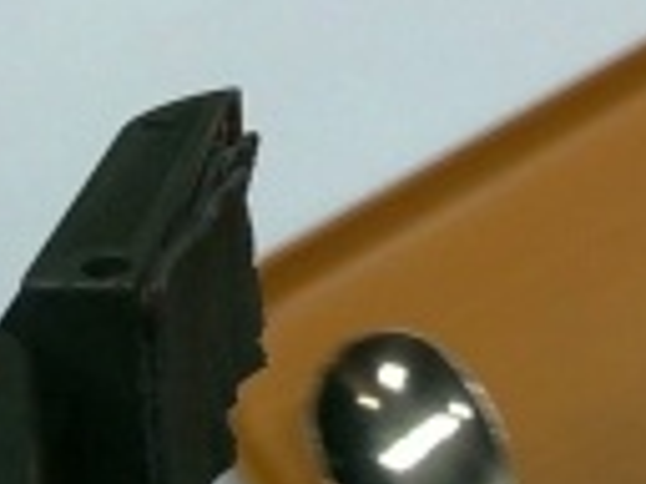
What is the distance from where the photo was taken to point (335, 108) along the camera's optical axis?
316 mm

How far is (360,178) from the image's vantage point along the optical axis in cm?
29.5

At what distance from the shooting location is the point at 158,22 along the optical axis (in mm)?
356

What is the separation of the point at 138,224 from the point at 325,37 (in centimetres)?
26.2

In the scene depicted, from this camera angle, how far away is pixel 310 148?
306 mm

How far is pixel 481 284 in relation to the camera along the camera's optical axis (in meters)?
0.262

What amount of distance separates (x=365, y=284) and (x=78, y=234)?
18.6cm

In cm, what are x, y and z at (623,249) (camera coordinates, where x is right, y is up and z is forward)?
(7.3, -0.2, 26.2)

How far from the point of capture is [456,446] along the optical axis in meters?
0.231

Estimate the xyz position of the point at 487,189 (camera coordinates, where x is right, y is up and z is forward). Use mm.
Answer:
(42, 14, 279)

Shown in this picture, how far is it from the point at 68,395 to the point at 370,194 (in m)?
0.196

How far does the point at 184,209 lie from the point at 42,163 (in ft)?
0.802

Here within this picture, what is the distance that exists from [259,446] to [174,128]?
154 millimetres

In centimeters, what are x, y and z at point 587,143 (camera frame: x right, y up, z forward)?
(7.0, 2.6, 28.4)

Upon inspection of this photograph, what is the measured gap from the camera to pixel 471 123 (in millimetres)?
303

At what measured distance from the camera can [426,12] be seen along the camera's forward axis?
0.338 m

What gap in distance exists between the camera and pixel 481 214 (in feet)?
0.902
